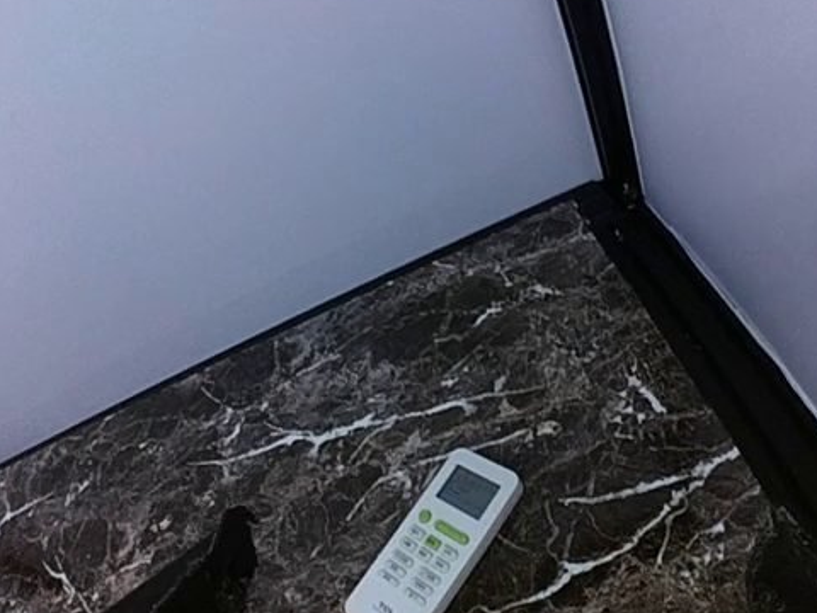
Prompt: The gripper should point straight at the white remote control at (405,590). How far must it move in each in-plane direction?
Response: left: 57 mm, down: 226 mm

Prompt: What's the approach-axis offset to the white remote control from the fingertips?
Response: about 144 mm

